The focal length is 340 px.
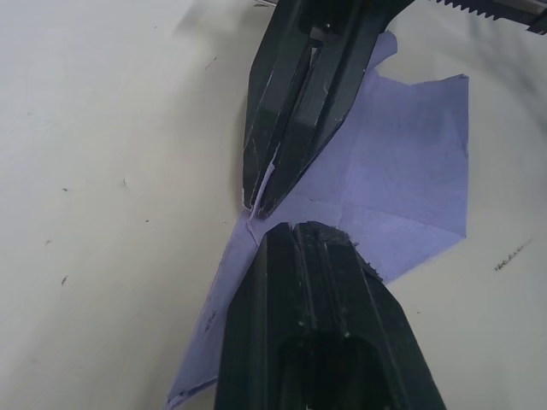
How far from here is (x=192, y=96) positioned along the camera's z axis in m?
0.12

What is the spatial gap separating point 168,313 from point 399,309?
0.06 meters

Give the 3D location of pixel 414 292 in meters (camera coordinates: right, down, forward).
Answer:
(0.042, 0.026, 0.100)

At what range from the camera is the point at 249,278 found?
0.262 feet

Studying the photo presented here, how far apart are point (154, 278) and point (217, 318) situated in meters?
0.02

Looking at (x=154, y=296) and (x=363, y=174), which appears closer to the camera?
(x=154, y=296)

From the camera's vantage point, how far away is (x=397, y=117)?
0.427ft

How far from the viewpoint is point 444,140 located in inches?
5.02

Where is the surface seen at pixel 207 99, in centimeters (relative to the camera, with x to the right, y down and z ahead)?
(-2.5, -3.9, 12.5)

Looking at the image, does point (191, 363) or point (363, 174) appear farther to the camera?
point (363, 174)

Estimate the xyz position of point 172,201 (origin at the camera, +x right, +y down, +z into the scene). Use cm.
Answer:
(-3.1, -0.1, 10.4)

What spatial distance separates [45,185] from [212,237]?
0.175 ft

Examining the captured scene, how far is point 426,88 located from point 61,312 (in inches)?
6.02

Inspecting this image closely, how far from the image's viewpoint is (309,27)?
97mm

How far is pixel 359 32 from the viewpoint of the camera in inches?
3.75

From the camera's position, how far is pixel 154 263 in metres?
0.09

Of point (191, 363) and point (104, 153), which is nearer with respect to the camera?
point (191, 363)

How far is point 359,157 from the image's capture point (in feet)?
0.39

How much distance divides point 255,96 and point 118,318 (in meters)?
0.07

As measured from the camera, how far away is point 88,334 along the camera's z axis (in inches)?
3.31

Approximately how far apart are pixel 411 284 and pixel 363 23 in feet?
0.26
